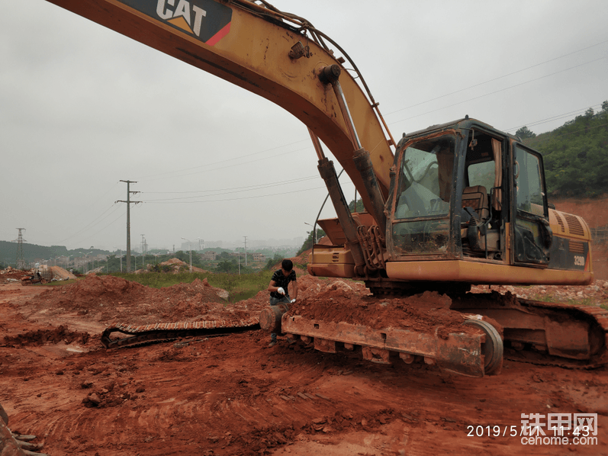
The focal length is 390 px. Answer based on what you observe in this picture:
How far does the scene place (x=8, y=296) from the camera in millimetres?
15676

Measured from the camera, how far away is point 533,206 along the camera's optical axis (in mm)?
4803

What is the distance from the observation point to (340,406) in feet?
11.6

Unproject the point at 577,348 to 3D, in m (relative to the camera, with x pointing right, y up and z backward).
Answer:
(3.22, -1.42, -4.64)

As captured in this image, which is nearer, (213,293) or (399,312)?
(399,312)

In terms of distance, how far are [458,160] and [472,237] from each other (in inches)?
31.8

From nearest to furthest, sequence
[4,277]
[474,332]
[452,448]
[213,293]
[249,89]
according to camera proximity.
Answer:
[452,448], [474,332], [249,89], [213,293], [4,277]

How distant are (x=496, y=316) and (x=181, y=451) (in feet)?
12.6

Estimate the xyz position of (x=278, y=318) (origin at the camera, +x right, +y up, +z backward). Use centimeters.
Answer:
(-34, -118, -513)

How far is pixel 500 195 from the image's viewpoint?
4.46 metres

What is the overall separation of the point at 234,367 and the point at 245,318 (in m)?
3.87

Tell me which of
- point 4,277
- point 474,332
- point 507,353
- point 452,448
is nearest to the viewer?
point 452,448

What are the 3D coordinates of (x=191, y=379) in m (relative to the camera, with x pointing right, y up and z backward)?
(-1.28, -1.71, -4.45)

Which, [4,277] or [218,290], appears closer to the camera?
[218,290]

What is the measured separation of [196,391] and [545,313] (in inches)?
164

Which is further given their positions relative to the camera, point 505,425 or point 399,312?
point 399,312

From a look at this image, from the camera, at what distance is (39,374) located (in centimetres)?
475

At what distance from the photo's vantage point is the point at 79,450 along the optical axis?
9.16 ft

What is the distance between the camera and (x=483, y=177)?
4830 millimetres

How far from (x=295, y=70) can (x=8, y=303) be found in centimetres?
1422

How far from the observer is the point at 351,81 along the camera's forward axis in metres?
4.85

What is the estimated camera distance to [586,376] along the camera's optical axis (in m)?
4.34

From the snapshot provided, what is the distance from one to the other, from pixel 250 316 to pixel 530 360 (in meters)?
5.72
